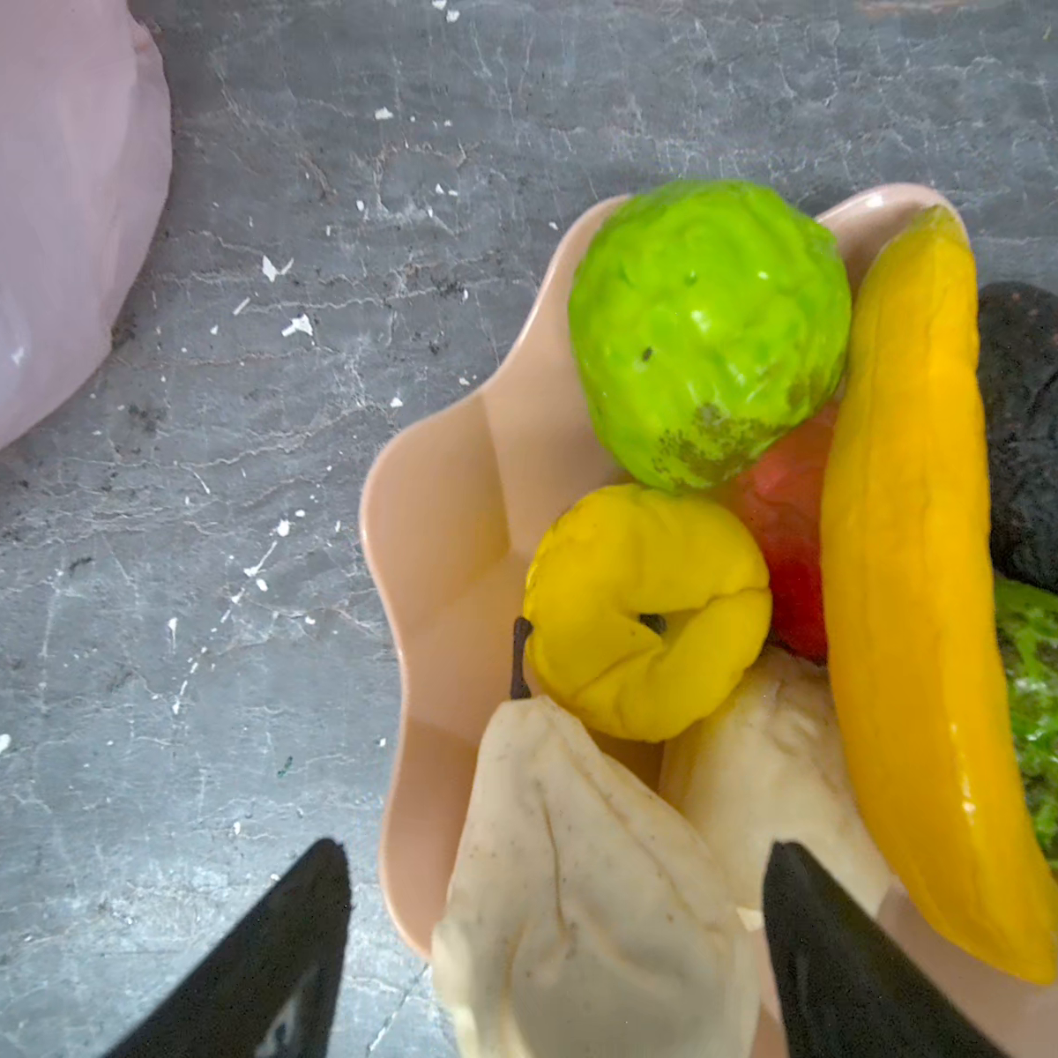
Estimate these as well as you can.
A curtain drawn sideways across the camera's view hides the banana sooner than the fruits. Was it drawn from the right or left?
Right.
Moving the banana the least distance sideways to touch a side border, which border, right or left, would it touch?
Right.
